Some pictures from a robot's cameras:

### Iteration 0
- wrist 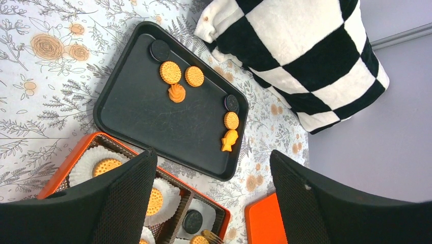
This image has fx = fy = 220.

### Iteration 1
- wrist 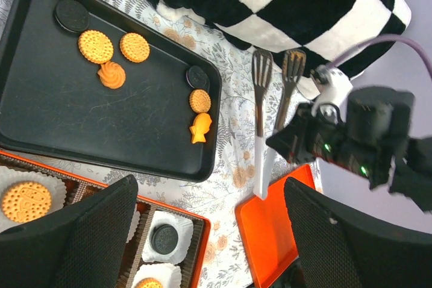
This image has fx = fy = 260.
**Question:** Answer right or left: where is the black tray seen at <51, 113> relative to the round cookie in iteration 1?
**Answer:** Left

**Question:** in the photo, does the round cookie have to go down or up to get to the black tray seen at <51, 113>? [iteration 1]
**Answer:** Down

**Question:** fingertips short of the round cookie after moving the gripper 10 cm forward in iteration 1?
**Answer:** Yep

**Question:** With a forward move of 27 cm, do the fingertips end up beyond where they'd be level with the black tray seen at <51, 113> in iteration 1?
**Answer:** Yep

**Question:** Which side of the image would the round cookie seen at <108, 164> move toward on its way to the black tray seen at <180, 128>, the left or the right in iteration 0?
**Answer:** Right

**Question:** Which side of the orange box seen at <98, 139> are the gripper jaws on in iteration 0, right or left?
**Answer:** Right

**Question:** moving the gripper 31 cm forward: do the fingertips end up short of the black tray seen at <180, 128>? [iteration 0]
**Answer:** Nope

